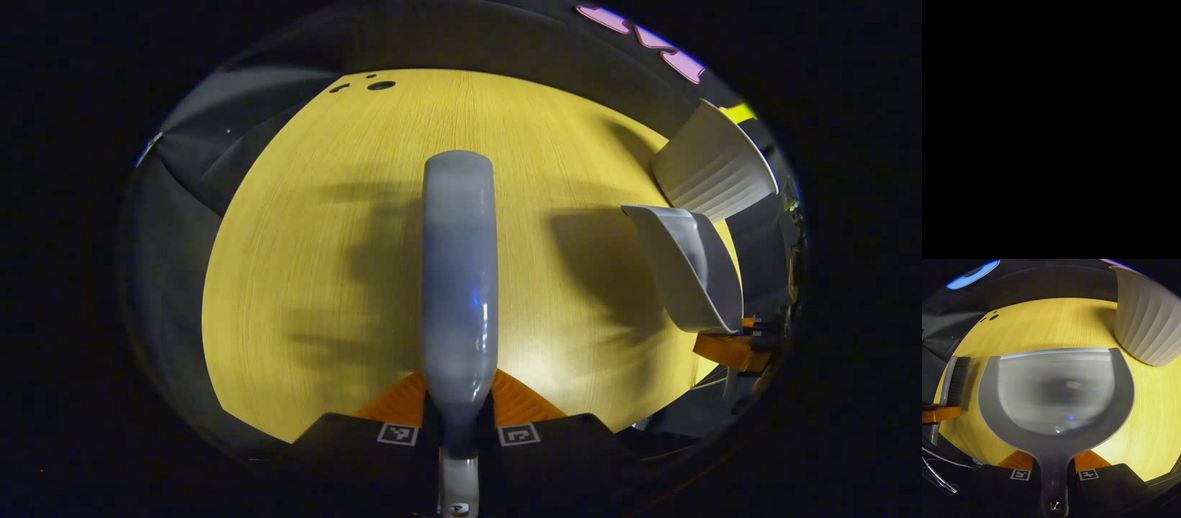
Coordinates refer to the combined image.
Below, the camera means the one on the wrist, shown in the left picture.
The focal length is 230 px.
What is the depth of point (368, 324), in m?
0.149
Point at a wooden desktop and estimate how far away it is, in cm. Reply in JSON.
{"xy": [317, 238], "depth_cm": 16.4}
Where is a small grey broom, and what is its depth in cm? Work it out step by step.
Position in the image: (459, 273)
Edge pixels: (421, 333), (498, 333)
Apparent size = 498 − 421 = 77 px
True size ≈ 3.6 cm
Depth = focal length × true size ÷ apparent size = 230 × 3.6 ÷ 77 = 10.8 cm
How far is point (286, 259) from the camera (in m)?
0.156
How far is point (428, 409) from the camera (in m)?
0.086
